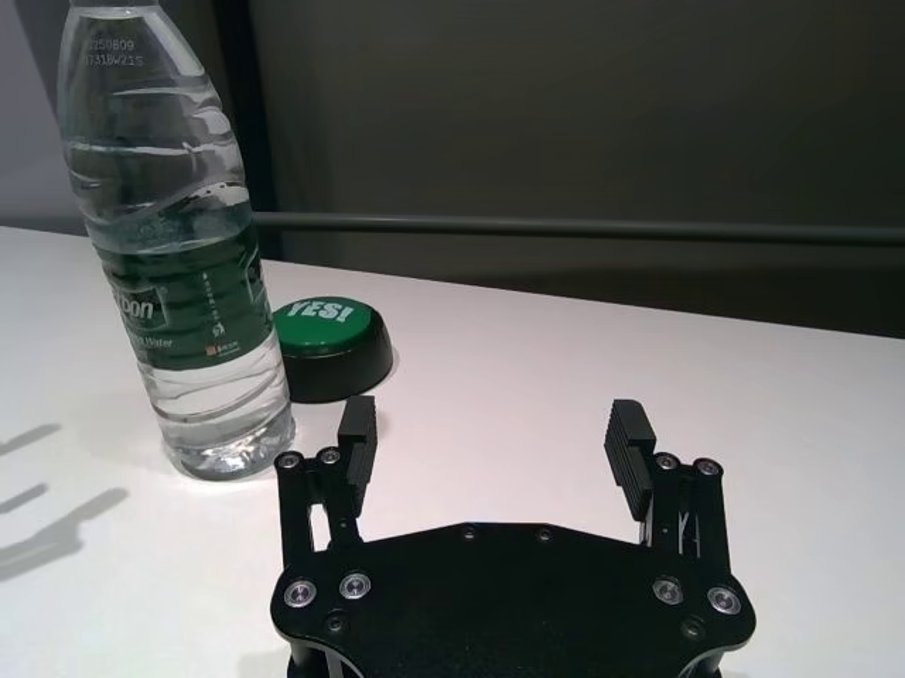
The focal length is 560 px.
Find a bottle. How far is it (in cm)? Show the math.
Pixel: (152, 156)
Opposite edges: (101, 257), (249, 208)
Apparent size = √((249 - 101)² + (257 - 208)²) = 156 px
Actual size ≈ 5.9 cm
Distance = focal length · actual size / apparent size = 560 · 5.9 / 156 = 21.2 cm
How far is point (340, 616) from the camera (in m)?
0.10
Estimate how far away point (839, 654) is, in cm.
19.9
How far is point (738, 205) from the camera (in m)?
0.82
